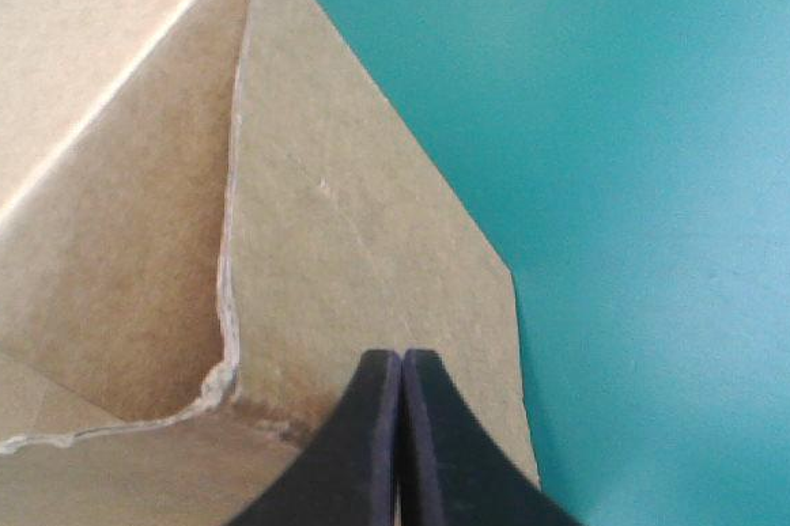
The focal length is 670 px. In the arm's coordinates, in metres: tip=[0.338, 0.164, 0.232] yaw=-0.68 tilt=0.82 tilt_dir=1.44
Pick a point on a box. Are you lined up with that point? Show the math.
Box: at (339, 241)
Where the gripper would land if it went straight down: (594, 422)
Error right in the image ≈ -0.020 m
Error up in the image ≈ 0.034 m
Image right, in the arm's axes = (cos(yaw), sin(yaw)) = (cos(-0.68), sin(-0.68)) = (0.778, -0.629)
Image up, in the arm's axes = (-sin(yaw), cos(yaw)) = (0.629, 0.778)
Move = error right * image right + error up * image up = -0.020 * (0.778, -0.629) + 0.034 * (0.629, 0.778) = (0.006, 0.039) m
Goal = tip + move = (0.338, 0.164) + (0.006, 0.039) = (0.344, 0.203) m
Length of the move = sqrt(0.006^2 + 0.039^2) = 0.039 m
Lined up (within 0.02 m)? 0.039 >= 0.02, so no
